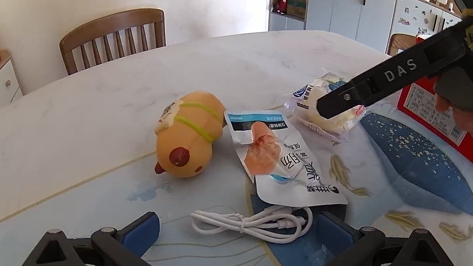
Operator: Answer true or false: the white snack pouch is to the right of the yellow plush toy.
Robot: true
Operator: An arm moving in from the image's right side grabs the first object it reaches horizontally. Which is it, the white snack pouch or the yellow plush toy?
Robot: the white snack pouch
